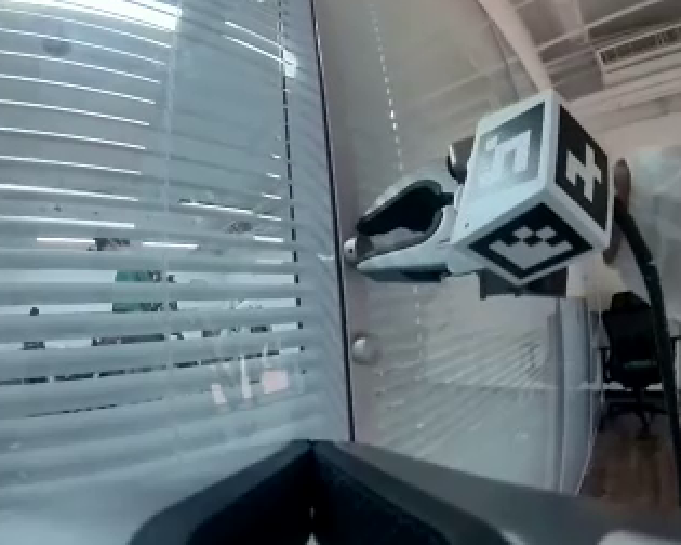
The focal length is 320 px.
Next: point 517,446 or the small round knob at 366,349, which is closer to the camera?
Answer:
small round knob at 366,349
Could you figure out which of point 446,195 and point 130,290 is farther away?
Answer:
point 446,195
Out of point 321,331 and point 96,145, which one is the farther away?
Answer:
point 321,331
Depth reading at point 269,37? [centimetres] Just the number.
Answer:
27.5
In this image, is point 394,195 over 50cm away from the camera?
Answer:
Nope
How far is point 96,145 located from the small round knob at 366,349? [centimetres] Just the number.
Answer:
26.7
